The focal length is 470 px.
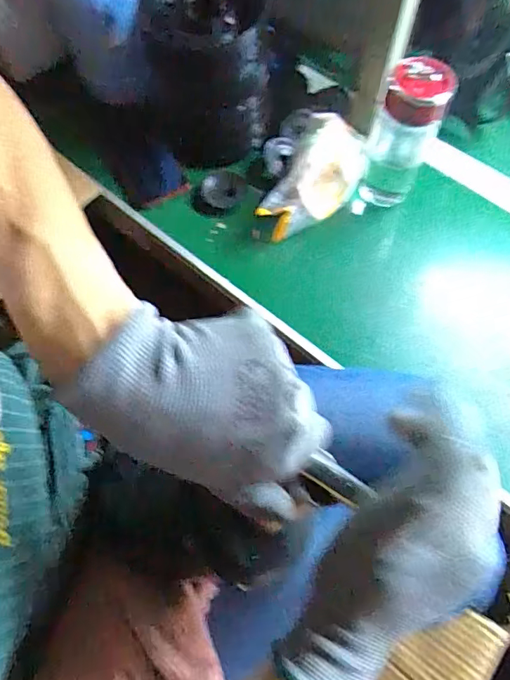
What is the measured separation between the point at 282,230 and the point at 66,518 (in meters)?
0.400

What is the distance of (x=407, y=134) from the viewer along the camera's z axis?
1.810 feet

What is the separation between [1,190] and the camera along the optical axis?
22.0cm

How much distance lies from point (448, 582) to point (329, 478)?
0.274 feet

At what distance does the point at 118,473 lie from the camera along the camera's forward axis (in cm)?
40.6

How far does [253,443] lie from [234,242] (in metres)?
0.449

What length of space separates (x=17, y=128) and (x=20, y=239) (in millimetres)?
67

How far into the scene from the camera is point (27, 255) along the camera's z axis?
8.50 inches

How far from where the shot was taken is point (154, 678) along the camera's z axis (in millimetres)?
321

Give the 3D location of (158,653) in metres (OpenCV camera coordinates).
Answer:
(-0.065, 0.211, 0.318)

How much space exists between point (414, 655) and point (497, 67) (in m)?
0.730

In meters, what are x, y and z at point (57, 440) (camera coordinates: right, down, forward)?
(-0.155, 0.079, 0.370)

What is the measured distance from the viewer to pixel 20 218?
22.0 cm

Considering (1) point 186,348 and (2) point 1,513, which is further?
(2) point 1,513

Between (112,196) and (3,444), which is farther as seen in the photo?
(112,196)

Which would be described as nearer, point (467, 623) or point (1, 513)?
point (1, 513)

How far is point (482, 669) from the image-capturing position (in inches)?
17.98

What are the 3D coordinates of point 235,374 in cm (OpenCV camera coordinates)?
(-0.9, 1.6, 21.5)

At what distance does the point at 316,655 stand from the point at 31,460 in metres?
0.215

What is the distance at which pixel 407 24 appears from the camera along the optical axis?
0.560 m

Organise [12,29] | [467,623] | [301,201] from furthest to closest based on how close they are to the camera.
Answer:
[12,29] > [301,201] > [467,623]

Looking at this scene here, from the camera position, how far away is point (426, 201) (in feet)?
2.056

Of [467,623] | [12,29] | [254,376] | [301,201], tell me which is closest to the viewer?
[254,376]
